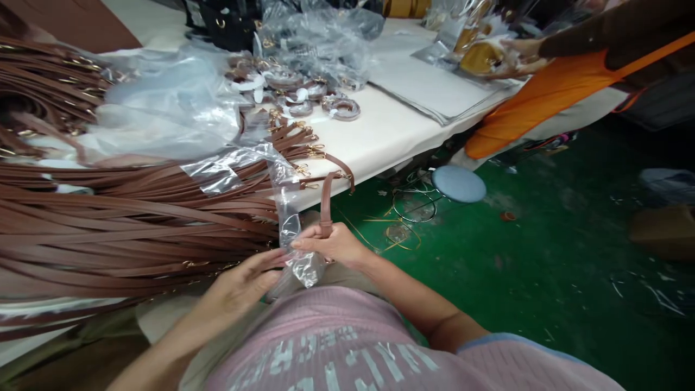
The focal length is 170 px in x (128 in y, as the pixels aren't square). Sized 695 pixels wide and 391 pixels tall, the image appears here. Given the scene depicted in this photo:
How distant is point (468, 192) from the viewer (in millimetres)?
838

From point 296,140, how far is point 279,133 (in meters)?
0.044

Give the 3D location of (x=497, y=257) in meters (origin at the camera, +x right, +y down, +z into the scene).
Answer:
(1.050, 0.596, 1.191)

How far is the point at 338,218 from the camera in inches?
43.95

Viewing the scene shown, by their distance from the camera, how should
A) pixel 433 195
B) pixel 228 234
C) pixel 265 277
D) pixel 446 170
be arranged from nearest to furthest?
pixel 265 277 → pixel 228 234 → pixel 446 170 → pixel 433 195

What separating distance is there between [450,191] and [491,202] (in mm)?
1017

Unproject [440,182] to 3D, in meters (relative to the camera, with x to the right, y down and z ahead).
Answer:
(0.450, -0.073, 0.825)

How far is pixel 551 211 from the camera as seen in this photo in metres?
1.694

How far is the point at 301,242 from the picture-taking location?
249mm

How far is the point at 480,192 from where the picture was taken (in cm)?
85.9

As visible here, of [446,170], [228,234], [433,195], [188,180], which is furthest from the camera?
[433,195]

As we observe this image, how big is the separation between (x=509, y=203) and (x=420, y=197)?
97.1 centimetres

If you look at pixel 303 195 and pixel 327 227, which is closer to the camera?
pixel 327 227

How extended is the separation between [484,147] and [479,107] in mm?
294

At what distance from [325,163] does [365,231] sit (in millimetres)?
843

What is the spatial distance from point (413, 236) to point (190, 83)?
51.02 inches

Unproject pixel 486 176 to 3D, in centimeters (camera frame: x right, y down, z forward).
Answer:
(130.1, -21.6, 160.0)

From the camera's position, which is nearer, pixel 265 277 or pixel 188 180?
pixel 265 277

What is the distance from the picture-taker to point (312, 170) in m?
0.378

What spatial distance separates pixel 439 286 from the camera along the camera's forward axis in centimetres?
102.3

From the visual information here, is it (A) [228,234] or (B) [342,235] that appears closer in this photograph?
(B) [342,235]

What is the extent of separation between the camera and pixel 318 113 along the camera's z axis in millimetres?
494

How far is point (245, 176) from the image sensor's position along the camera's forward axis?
29.4 centimetres
